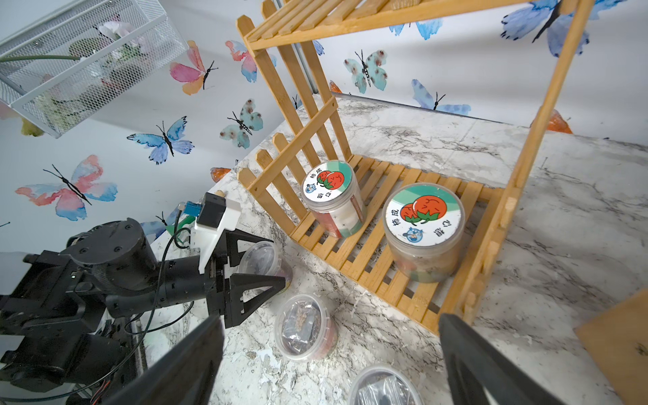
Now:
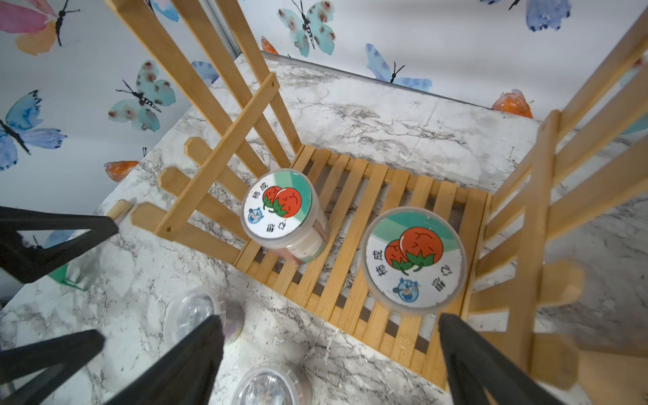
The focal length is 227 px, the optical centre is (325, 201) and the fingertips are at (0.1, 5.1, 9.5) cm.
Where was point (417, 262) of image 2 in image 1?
[424, 218]
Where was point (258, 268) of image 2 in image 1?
[307, 239]
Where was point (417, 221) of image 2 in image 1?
[429, 191]
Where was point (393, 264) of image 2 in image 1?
[405, 218]
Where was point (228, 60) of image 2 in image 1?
[305, 86]
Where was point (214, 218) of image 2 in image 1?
[282, 193]
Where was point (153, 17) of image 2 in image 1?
[269, 59]
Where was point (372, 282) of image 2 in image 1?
[387, 230]
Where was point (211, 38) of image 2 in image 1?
[298, 74]
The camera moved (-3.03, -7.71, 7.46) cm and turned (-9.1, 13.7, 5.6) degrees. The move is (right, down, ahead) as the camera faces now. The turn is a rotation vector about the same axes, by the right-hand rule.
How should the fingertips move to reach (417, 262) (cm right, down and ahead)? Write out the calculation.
Same point in image 1: (424, 218)
Lens distortion: small
With the camera's turn undone = (424, 218) rotated by (9.1, -13.7, -5.6) degrees = (364, 175)
Parallax in y = 175 − 262 = -87 px
Pixels from centre = 175 − 201 = -26 px
Depth = (focal length × move down − pixels from centre × move ahead) / parallax = (227 × (-7.71) − (-26) × 7.46) / (-87) = (-1750.17 − (-193.96)) / (-87) = -1556.21 / (-87) = 17.9 cm
Right of the camera ≈ 7.2 cm
Down from the camera ≈ 4.6 cm
Offset = (right, down, depth) − fingertips = (7.2, 4.6, 17.9) − (0.1, 5.1, 9.5) = (7.1, -0.5, 8.4) cm
Would closing now pinch that exact spot? no
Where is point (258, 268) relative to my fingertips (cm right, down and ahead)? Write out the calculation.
Same point in image 1: (307, 239)
Lens distortion: small
With the camera's turn undone = (307, 239) rotated by (9.1, -13.7, -5.6) degrees = (253, 208)
Parallax in y = 208 − 268 = -60 px
Pixels from centre = 208 − 201 = 7 px
Depth = (focal length × move down − pixels from centre × move ahead) / parallax = (227 × (-7.71) − 7 × 7.46) / (-60) = (-1750.17 − 52.22) / (-60) = -1802.39 / (-60) = 30.0 cm
Right of the camera ≈ -8.9 cm
Down from the camera ≈ 8.3 cm
Offset = (right, down, depth) − fingertips = (-8.9, 8.3, 30.0) − (0.1, 5.1, 9.5) = (-9.0, 3.2, 20.5) cm
Would closing now pinch that exact spot? no
